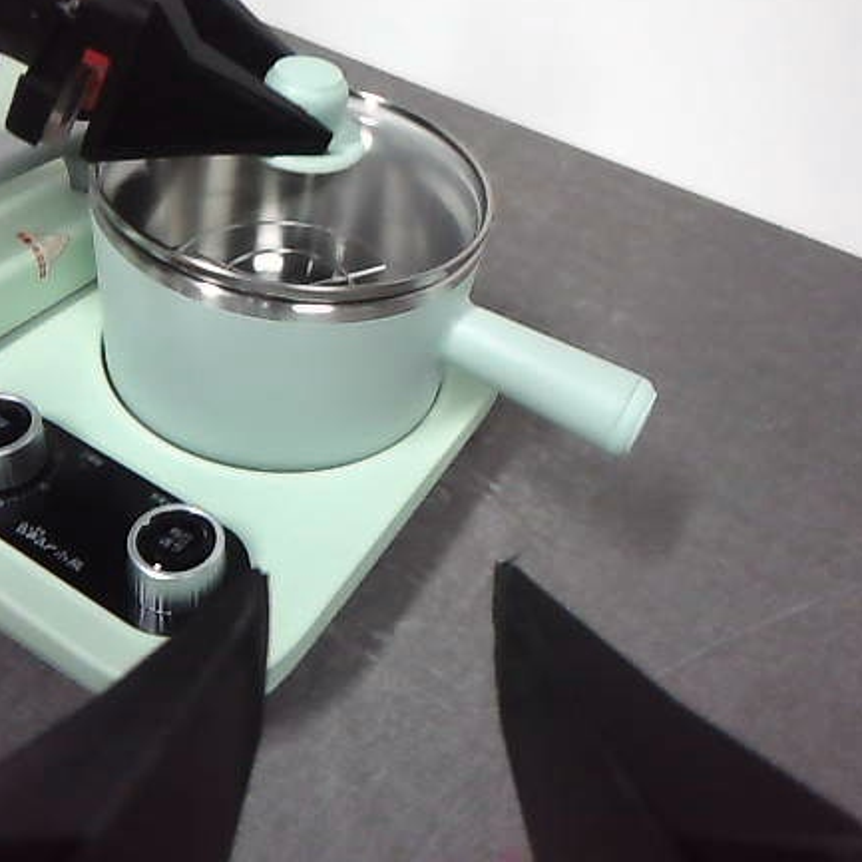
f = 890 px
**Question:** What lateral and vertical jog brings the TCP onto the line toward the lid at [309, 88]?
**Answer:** Left 2.5cm, up 5.3cm

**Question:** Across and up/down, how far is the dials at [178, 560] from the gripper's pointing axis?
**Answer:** Left 6.8cm, down 9.4cm

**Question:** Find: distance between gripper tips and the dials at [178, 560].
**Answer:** 19.4cm

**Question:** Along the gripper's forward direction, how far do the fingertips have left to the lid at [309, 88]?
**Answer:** 23.2cm

